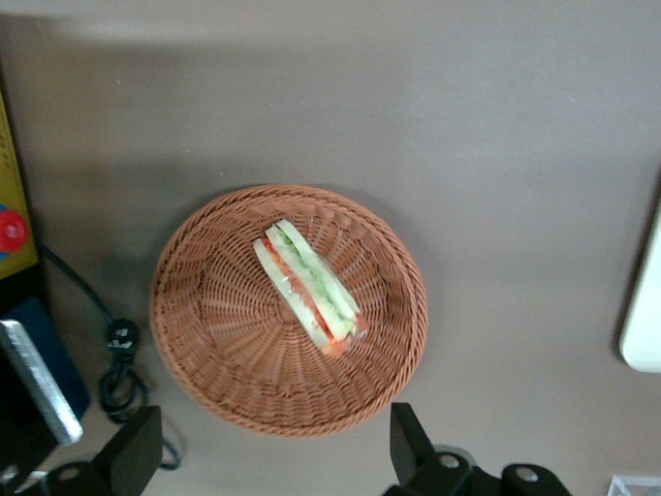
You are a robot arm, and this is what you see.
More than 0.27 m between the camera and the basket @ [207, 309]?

yes

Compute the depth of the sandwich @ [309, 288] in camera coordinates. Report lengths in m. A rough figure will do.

0.37 m

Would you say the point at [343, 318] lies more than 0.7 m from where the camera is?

no

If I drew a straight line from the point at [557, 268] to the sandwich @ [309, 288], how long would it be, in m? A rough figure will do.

0.29 m

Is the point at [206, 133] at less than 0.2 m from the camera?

no

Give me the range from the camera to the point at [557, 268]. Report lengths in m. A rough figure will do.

0.45 m

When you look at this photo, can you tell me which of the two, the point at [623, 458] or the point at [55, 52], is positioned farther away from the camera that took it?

the point at [623, 458]

